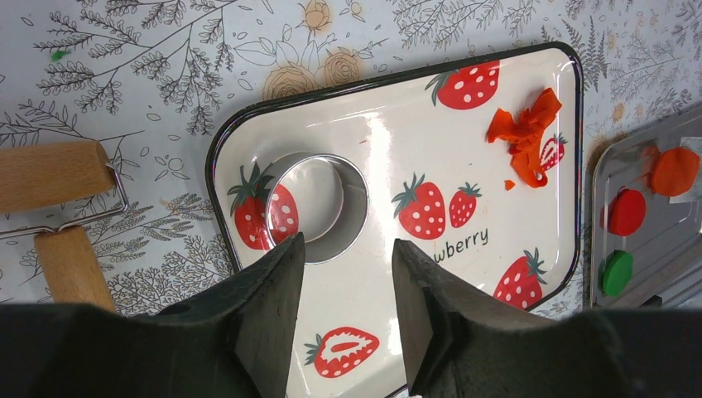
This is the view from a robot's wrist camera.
If the wooden roller at <55, 173> were stacked directly on top of the ragged orange-red dough scrap at <522, 133>, which way would the wooden roller at <55, 173> have to shift sideways in the image: left or right?

right

Would swinging the camera right bring the wooden roller at <55, 173> closer to the middle of the image?

no

Seen from the wrist camera, if a straight sideways move brings the gripper against the ragged orange-red dough scrap at <522, 133>, which side of the ragged orange-red dough scrap at <522, 133>, right or left, gets touched?

left

